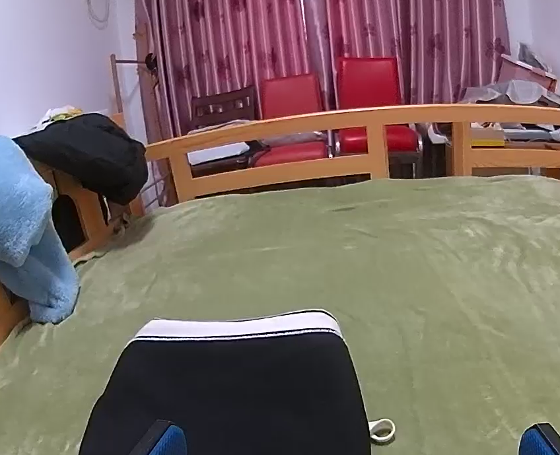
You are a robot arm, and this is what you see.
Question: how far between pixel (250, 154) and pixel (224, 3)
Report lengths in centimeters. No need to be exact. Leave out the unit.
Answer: 112

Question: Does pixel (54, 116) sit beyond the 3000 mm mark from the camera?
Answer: no

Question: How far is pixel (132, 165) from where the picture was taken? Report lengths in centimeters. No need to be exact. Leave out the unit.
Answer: 109

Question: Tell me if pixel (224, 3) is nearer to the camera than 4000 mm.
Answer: yes

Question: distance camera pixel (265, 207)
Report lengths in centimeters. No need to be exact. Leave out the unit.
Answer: 119

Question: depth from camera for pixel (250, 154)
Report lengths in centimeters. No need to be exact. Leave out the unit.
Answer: 213

